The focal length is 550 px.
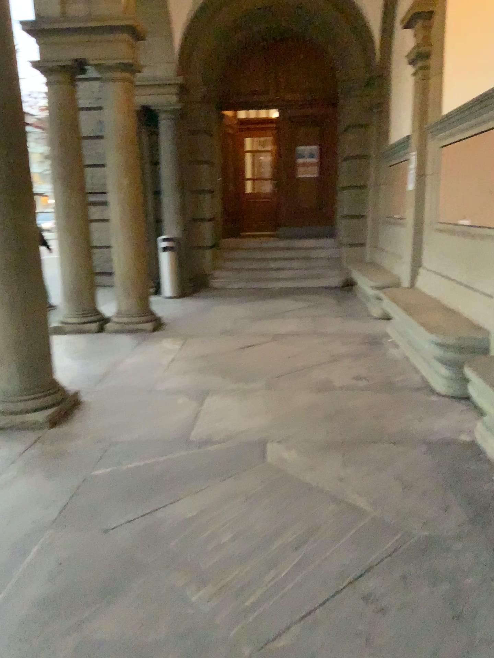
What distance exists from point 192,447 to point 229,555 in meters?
1.10

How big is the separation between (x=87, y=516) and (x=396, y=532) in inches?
57.0

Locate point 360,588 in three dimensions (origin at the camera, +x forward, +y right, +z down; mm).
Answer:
(2100, 438, 1024)

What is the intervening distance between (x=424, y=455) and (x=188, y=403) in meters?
1.74

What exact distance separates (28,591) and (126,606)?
41 cm

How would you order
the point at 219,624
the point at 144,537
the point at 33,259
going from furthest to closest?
1. the point at 33,259
2. the point at 144,537
3. the point at 219,624

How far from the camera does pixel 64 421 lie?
3801mm

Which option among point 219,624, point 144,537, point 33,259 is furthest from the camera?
point 33,259

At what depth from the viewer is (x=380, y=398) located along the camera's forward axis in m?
4.13

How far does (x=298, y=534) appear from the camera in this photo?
2457 millimetres

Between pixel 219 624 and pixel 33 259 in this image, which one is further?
pixel 33 259

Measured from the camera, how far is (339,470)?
304cm

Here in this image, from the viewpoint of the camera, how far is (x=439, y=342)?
418cm

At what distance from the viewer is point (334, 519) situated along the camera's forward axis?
2.57 m

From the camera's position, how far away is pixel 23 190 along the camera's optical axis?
145 inches

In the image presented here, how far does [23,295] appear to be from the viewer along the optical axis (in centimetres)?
377

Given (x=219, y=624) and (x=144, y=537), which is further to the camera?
(x=144, y=537)

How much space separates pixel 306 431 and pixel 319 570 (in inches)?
54.5

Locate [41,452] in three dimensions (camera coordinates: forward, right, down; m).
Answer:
(3.35, -1.25, 0.80)

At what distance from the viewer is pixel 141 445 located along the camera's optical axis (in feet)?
11.3

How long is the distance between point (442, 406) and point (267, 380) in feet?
4.56

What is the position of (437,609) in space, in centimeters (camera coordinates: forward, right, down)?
(199, 70, 105)
